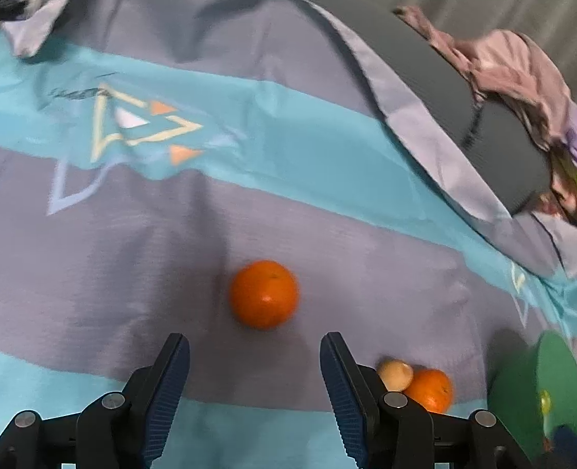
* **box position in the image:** not in the image
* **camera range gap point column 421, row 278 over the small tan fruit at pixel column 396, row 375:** 0.078 metres
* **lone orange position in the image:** column 264, row 295
